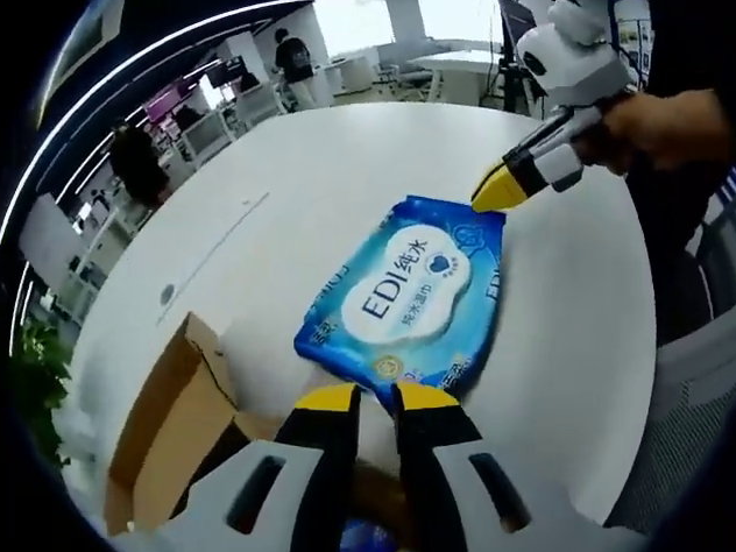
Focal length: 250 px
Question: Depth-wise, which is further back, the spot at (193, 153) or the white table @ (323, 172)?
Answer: The spot at (193, 153), by depth.

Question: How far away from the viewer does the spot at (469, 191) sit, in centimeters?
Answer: That's 26.4 centimeters.

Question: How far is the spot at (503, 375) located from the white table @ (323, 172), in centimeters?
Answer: Somewhere around 36.6 centimeters.

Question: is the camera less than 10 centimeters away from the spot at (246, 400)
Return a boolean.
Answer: false

